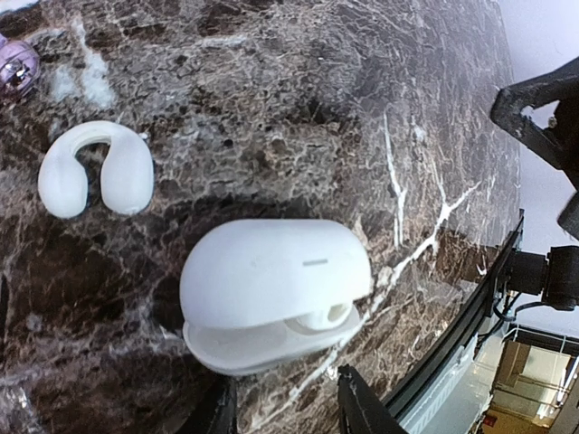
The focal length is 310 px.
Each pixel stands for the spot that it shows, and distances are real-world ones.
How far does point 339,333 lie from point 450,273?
168 millimetres

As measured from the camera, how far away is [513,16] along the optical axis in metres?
0.414

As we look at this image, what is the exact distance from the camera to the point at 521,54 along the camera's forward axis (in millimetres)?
428

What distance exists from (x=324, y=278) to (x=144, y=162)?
5.7 centimetres

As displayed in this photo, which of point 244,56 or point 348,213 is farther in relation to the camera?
point 348,213

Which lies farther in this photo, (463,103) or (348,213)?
(463,103)

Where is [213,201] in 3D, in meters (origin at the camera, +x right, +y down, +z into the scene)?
(-0.020, -0.005, 0.089)

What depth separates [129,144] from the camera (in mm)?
64

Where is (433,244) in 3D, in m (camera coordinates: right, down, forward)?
(0.102, 0.018, 0.192)

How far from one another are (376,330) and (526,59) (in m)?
0.631

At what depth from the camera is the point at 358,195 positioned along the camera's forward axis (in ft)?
0.433

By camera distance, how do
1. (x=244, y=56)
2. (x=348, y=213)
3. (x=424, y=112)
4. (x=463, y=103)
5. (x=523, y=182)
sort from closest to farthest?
(x=244, y=56), (x=348, y=213), (x=424, y=112), (x=463, y=103), (x=523, y=182)

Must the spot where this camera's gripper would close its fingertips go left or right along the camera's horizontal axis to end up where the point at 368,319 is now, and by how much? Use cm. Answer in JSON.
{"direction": "right", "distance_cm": 4.2}

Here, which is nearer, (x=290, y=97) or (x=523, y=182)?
(x=290, y=97)

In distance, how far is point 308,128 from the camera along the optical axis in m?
0.110

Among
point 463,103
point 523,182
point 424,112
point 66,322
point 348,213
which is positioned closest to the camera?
point 66,322

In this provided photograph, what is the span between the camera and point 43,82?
0.055 m

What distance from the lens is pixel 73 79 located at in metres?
0.060

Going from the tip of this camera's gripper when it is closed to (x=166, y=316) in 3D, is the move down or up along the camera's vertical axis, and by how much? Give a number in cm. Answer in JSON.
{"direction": "up", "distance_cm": 2.6}

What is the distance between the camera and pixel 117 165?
61mm

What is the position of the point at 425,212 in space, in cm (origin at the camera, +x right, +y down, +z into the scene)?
(8.9, -0.4, 17.8)

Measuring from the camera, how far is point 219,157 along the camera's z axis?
89mm

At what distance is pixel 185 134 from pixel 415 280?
160 millimetres

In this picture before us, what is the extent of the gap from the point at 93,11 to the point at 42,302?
0.077 m

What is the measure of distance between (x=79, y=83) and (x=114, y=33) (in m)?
0.017

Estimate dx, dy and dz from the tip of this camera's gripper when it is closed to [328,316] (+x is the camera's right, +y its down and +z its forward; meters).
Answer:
(0.013, -0.022, 0.006)

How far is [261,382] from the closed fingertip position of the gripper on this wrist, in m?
0.022
